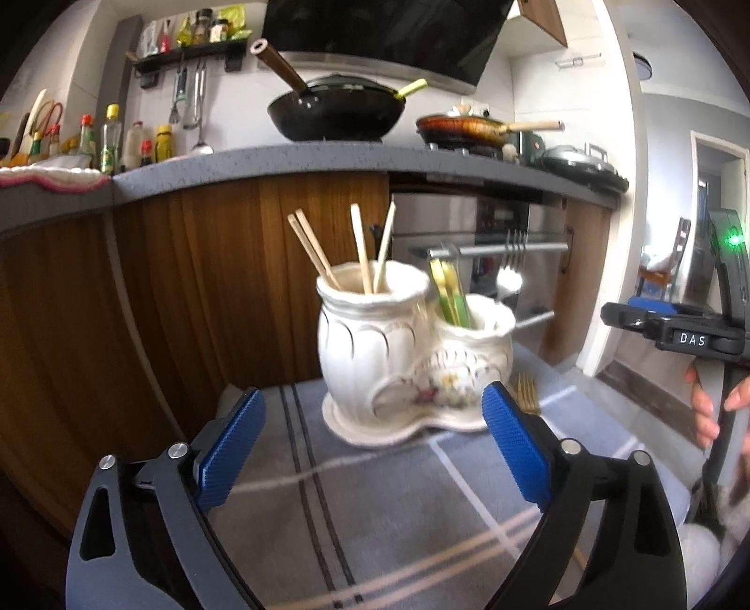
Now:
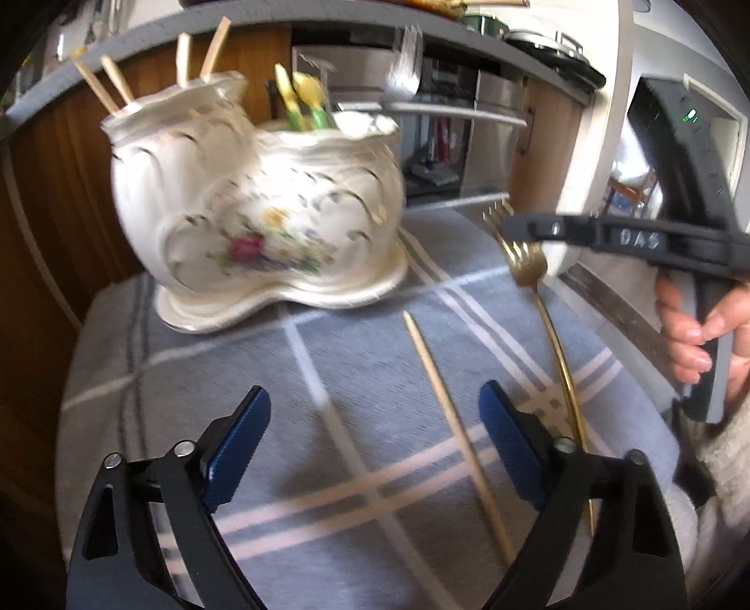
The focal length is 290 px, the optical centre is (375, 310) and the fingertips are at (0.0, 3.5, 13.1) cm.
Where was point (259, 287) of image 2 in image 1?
[416, 418]
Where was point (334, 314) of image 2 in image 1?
[462, 434]
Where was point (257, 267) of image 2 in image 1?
[424, 406]
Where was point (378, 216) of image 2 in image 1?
[505, 377]
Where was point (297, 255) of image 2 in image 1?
[455, 400]
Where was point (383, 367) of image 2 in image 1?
[498, 465]
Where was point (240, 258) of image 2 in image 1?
[419, 402]
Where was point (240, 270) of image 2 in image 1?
[414, 408]
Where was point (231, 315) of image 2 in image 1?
[401, 436]
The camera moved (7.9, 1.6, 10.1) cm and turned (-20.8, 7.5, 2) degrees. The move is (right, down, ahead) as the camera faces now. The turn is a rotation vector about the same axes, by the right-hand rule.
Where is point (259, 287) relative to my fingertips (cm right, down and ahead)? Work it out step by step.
Match in image 1: (416, 418)
Lens distortion: too large to triangulate
Depth ≈ 17.2 cm
Right of the camera ≈ -7.3 cm
Down from the camera ≈ -1.4 cm
Offset = (right, down, depth) - fingertips = (-7.3, -1.4, 17.2) - (0.0, 3.5, 13.1) = (-7.3, -4.9, 4.1) cm
Between the fingers? no
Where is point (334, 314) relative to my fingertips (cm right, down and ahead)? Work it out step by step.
Match in image 1: (462, 434)
Lens distortion: too large to triangulate
Depth ≈ 19.7 cm
Right of the camera = (x - centre x) × depth / focal length = (334 - 375) × 19.7 / 290 = -2.8 cm
Down from the camera = (y - centre y) × depth / focal length = (314 - 310) × 19.7 / 290 = 0.3 cm
Offset = (right, down, depth) - fingertips = (-2.8, 0.3, 19.7) - (0.0, 3.5, 13.1) = (-2.8, -3.2, 6.6) cm
Between the fingers? no
